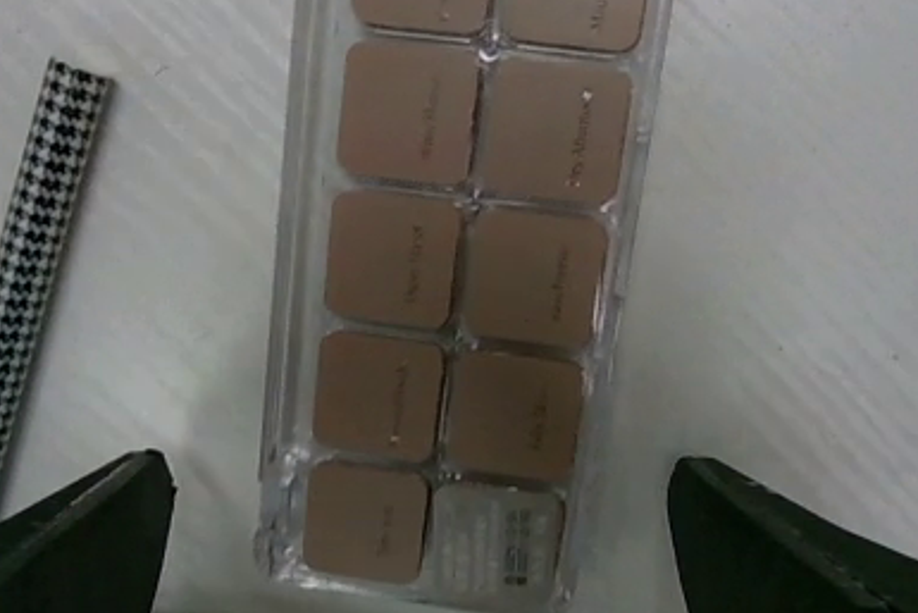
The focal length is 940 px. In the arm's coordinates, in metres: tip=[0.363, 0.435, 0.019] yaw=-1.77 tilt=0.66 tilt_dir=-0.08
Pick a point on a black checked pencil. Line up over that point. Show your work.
Black checked pencil: pixel (70, 108)
Going straight down, the gripper lands at: (413, 475)
Offset right in the image: about -0.052 m
Offset up in the image: about 0.057 m
Image right, in the arm's axes = (cos(yaw), sin(yaw)) = (cos(-1.77), sin(-1.77)) = (-0.198, -0.980)
Image up, in the arm's axes = (-sin(yaw), cos(yaw)) = (0.980, -0.198)
Move = offset right * image right + offset up * image up = -0.052 * (-0.198, -0.980) + 0.057 * (0.980, -0.198) = (0.066, 0.040) m
Target = tip + move = (0.363, 0.435) + (0.066, 0.040) = (0.429, 0.475) m
Distance to move = sqrt(0.066^2 + 0.040^2) = 0.077 m
Lined up before the move (within 0.02 m)? 0.077 >= 0.02, so no
